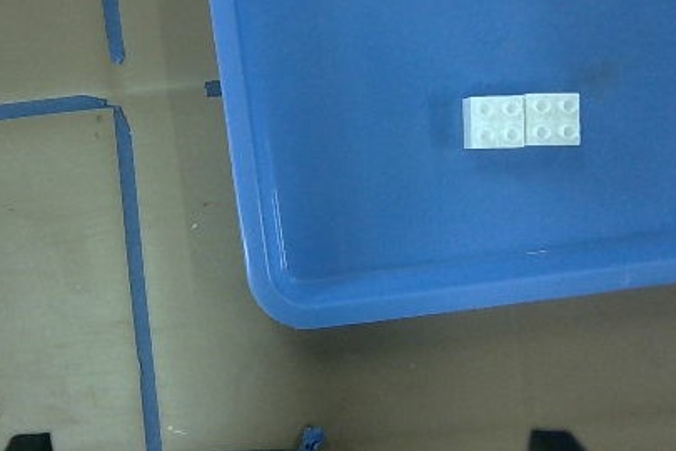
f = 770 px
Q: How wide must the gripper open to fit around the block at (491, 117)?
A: 0.04 m
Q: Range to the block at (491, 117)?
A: 0.47 m
